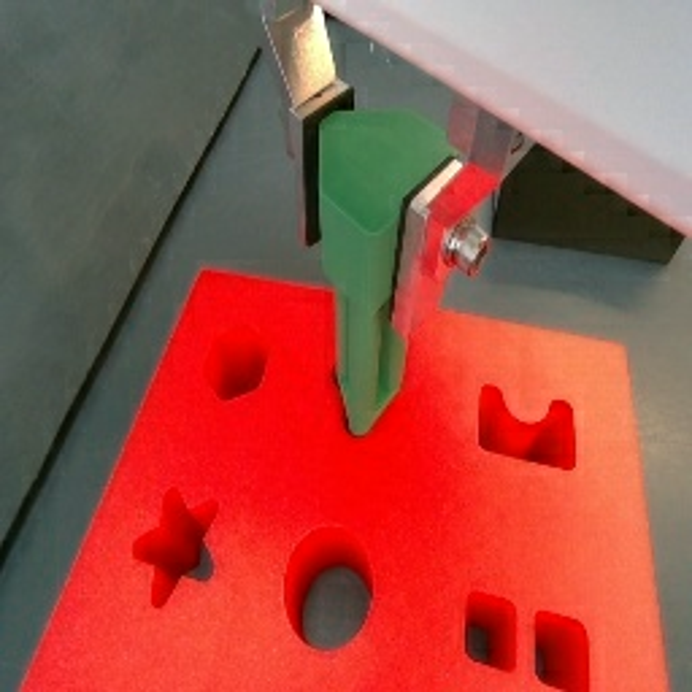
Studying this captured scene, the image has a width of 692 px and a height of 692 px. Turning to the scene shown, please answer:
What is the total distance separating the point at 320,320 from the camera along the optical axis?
0.226 m

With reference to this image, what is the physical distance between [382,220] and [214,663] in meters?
0.136

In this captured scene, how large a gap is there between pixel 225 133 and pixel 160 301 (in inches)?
6.10

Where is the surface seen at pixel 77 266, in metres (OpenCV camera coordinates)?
(-0.176, -0.042, 0.283)

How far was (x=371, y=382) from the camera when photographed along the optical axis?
161mm

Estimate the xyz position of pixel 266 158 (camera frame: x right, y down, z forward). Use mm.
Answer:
(-63, -127, 374)

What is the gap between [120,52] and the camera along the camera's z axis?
0.321 metres

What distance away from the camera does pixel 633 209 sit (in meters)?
0.267

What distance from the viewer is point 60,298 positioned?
0.272m

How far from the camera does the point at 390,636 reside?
0.158m

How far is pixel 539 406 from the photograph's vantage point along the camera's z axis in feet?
0.636

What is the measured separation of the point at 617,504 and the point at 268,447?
0.491 feet

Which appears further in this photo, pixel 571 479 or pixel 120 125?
pixel 120 125

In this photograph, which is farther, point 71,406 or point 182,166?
point 182,166

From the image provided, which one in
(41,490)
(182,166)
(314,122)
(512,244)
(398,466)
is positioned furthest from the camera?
(182,166)

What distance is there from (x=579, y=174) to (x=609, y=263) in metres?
0.060

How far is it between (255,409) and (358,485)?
2.27 inches

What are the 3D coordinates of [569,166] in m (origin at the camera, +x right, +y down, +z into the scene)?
(0.143, -0.085, 0.261)

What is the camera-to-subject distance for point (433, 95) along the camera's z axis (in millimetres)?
394

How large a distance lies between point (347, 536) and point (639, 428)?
0.583 ft

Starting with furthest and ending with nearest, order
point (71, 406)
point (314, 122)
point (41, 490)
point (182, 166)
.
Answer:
point (182, 166), point (71, 406), point (41, 490), point (314, 122)

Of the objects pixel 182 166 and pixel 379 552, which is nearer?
pixel 379 552

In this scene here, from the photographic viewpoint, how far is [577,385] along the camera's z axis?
19.8 cm
